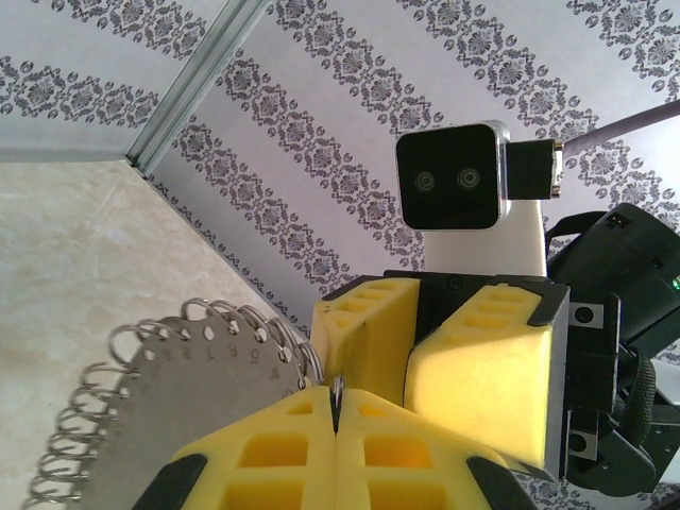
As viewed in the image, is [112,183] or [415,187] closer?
[415,187]

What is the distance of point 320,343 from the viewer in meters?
0.118

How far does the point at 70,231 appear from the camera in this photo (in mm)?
462

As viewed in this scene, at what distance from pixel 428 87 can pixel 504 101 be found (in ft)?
0.352

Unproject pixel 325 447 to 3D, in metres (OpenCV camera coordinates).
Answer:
(-0.001, 0.030, 0.067)

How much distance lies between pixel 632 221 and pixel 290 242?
1.810 feet

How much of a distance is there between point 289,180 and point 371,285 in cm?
55.1

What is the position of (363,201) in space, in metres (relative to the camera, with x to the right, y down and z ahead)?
(0.049, -0.091, 0.664)

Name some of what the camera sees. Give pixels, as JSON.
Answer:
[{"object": "grey numbered metal disc", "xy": [159, 414]}]

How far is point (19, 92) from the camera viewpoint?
18.25 inches

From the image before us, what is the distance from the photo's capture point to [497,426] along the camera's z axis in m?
0.097

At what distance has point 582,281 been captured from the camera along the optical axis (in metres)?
0.207

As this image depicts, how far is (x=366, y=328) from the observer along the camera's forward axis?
123 millimetres

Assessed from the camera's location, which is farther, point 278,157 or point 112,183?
point 278,157

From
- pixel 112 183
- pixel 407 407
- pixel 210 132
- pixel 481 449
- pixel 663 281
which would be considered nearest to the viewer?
pixel 481 449

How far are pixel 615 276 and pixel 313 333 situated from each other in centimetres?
16.0

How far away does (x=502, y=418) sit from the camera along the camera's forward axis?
0.097 metres

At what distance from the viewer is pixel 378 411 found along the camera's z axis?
0.080m
